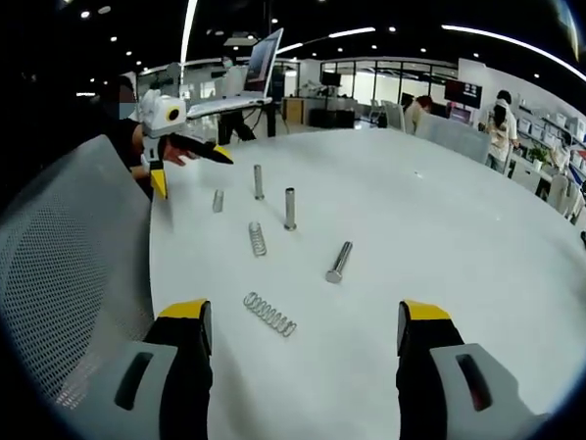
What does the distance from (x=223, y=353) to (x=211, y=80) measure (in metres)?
5.77

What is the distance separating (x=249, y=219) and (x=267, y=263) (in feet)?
0.31

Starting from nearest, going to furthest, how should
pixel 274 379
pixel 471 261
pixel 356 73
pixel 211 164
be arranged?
pixel 274 379
pixel 471 261
pixel 211 164
pixel 356 73

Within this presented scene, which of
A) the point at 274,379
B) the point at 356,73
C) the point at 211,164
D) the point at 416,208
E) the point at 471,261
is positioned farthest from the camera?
the point at 356,73

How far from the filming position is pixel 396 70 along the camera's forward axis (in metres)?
3.80

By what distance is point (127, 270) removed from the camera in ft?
0.65

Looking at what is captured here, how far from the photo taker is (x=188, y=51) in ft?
11.20

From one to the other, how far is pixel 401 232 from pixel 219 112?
1.833 ft

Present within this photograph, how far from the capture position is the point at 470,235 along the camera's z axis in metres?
0.25

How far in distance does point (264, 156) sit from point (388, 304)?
479mm

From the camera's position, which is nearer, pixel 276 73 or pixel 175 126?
pixel 175 126

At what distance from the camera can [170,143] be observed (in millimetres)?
318

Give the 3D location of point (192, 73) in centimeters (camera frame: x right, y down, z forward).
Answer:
(-260.7, -370.9, 390.1)

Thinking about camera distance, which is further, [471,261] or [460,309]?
[471,261]

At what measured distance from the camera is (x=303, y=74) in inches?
187.85

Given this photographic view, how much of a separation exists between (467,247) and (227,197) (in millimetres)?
407

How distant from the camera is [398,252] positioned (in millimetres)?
236

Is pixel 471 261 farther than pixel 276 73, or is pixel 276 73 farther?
pixel 276 73

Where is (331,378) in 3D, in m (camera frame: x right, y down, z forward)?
(0.028, 0.121, 0.122)

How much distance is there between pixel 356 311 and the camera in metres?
0.17

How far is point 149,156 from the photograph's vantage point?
0.25 meters

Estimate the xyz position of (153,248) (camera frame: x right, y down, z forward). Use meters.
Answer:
(-0.194, 0.041, 0.241)

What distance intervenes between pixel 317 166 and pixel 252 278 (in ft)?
1.13
